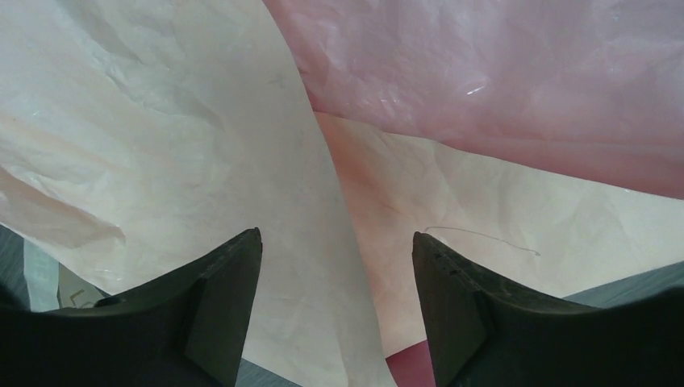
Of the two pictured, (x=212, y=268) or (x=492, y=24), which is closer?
(x=212, y=268)

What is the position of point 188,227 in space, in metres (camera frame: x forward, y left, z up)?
(0.210, 0.093, -0.020)

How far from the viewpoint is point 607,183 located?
18.5 centimetres

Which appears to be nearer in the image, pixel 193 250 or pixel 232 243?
pixel 232 243

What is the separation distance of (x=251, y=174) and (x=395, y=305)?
12.1cm

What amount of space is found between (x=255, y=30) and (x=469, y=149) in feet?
0.406

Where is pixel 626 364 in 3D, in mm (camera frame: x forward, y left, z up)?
(42, -35, -21)

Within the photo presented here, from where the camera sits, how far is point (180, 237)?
8.30 inches

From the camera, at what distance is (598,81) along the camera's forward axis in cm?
16.5

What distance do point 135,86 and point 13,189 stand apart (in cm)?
8.8

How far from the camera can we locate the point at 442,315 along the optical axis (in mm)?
105

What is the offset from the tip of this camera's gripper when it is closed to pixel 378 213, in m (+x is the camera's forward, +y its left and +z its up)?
(0.052, -0.024, 0.007)

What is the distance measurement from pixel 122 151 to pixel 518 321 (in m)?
0.207

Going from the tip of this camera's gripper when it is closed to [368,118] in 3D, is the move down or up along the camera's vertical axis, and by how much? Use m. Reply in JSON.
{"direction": "up", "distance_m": 0.058}

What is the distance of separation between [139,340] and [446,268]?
0.254 ft

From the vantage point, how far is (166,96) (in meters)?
0.182

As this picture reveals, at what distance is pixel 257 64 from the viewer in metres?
0.172

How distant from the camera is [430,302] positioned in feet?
0.391

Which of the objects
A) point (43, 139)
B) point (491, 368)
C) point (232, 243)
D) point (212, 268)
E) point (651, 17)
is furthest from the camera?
point (43, 139)

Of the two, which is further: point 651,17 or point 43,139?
point 43,139

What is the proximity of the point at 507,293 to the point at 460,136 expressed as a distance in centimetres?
11.9

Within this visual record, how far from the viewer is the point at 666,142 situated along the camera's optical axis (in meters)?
0.173

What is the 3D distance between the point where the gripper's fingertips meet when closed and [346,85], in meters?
0.079

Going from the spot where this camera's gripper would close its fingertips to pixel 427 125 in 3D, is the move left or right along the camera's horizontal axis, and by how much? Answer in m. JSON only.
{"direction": "right", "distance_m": 0.048}

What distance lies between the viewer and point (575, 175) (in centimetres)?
18.5

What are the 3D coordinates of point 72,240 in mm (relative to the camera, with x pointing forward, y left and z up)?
(191, 149, -26)

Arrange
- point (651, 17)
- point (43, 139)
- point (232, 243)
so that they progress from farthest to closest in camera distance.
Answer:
point (43, 139) → point (651, 17) → point (232, 243)
